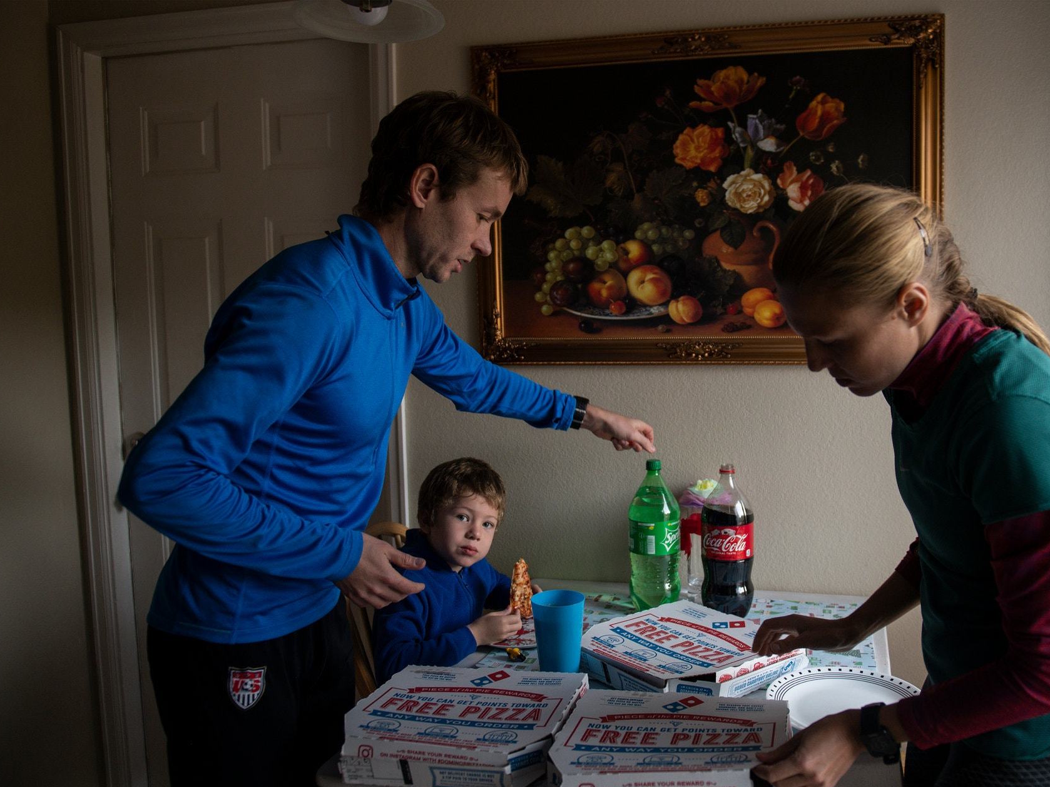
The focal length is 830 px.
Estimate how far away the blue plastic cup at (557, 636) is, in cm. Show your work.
Edge pixels: (560, 589), (557, 672)
Actual size ≈ 12.9 cm
Apparent size = sqrt((560 - 557)^2 + (672 - 589)^2) = 83 px
Distance = focal length * actual size / apparent size = 830 * 12.9 / 83 = 129.0 cm
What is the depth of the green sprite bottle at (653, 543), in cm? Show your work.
Edge pixels: (653, 458), (654, 607)
Actual size ≈ 35.8 cm
Apparent size = sqrt((654 - 653)^2 + (607 - 458)^2) = 149 px
Distance = focal length * actual size / apparent size = 830 * 35.8 / 149 = 199.4 cm
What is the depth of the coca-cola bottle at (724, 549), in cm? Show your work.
Edge pixels: (728, 464), (727, 613)
Actual size ≈ 32.7 cm
Apparent size = sqrt((728 - 727)^2 + (613 - 464)^2) = 149 px
Distance = focal length * actual size / apparent size = 830 * 32.7 / 149 = 182.2 cm
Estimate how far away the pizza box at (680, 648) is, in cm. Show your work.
Edge pixels: (582, 640), (806, 655)
Actual size ≈ 36.4 cm
Apparent size = sqrt((806 - 582)^2 + (655 - 640)^2) = 225 px
Distance = focal length * actual size / apparent size = 830 * 36.4 / 225 = 134.3 cm
